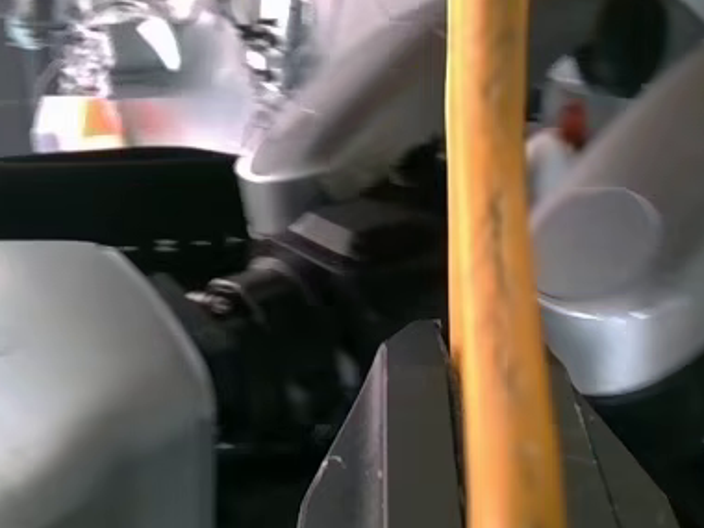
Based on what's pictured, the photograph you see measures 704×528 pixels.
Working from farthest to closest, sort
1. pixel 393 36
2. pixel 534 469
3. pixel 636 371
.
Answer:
pixel 393 36 → pixel 636 371 → pixel 534 469

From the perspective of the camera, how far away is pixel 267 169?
0.465 metres

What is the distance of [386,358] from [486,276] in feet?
0.069

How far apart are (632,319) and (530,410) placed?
0.224m

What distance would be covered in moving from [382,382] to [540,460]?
0.020m

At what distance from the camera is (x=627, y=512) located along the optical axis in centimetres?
6.3

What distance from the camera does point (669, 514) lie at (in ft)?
0.206

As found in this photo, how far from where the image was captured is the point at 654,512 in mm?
63

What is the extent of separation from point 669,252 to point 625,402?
0.202 ft

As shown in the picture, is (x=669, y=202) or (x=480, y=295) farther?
(x=669, y=202)

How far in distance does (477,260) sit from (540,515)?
0.022 m

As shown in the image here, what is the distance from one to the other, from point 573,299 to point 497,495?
8.93 inches

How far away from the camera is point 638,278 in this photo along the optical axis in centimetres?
27.0

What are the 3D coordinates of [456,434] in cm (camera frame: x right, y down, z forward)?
(1.0, 1.6, 7.0)

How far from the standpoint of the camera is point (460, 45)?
65 mm

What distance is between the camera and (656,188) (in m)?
0.286

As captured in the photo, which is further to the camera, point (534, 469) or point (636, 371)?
point (636, 371)

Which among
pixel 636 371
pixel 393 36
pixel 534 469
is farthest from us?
pixel 393 36

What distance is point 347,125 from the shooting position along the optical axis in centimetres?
48.4

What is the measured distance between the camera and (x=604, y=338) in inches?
10.71

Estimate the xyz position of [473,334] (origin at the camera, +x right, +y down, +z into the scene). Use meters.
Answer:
(0.011, 0.006, 0.064)

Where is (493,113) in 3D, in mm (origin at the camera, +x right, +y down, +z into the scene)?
(12, -13, 63)

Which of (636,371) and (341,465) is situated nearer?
(341,465)
